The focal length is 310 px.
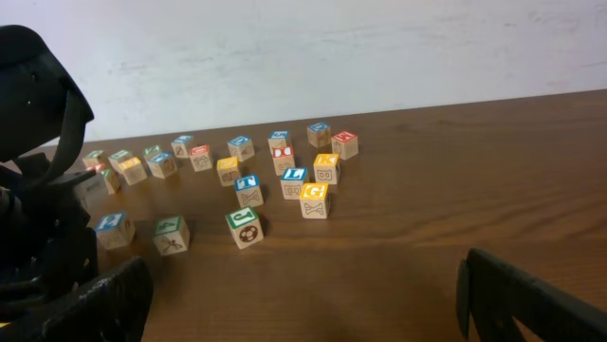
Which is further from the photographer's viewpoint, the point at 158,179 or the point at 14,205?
the point at 158,179

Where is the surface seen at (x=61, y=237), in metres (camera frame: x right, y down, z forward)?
(-0.171, 0.049, 0.218)

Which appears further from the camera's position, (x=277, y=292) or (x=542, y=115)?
(x=542, y=115)

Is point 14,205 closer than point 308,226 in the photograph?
Yes

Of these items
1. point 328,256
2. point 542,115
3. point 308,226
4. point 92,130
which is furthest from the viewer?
point 92,130

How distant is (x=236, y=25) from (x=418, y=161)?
0.384 meters

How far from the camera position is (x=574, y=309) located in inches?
2.40

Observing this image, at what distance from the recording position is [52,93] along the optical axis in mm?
187

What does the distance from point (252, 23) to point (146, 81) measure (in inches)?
9.68

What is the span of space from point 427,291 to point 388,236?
7.1cm

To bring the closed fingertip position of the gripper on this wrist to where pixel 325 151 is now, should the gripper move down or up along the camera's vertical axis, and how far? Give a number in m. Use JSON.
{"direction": "up", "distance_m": 0.064}

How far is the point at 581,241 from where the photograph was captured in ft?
0.921

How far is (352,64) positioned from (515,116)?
0.285 m

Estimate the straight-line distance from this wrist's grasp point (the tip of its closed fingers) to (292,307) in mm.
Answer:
193

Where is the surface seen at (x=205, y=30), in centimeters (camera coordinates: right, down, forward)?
(-17.0, -24.8, 54.6)

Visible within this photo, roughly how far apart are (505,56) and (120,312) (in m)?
0.652

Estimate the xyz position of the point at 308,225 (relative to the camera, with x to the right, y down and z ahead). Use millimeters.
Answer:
(9, 64, 353)

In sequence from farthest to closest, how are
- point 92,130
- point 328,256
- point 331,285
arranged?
point 92,130
point 328,256
point 331,285

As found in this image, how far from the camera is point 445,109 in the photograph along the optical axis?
56.0 cm

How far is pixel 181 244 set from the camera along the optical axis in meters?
0.342

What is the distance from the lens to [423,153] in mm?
446

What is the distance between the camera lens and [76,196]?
261mm

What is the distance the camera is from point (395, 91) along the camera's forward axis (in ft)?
1.899

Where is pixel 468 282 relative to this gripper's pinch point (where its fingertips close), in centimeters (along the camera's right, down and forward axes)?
(5.0, -0.1, -0.3)

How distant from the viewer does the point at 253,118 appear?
63.0 centimetres

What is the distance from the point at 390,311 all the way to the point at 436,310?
37 mm

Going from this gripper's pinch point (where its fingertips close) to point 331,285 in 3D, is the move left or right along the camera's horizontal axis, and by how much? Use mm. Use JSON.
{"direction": "right", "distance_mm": 28}
